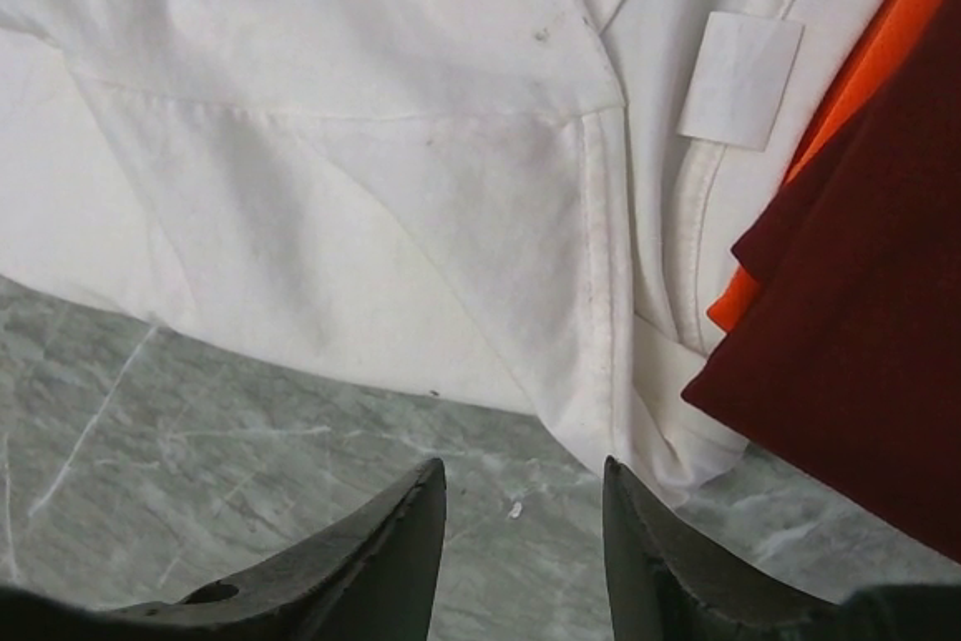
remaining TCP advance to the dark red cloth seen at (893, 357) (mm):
14
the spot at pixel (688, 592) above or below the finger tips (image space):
below
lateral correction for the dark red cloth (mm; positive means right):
+80
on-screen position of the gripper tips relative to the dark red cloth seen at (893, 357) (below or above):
below
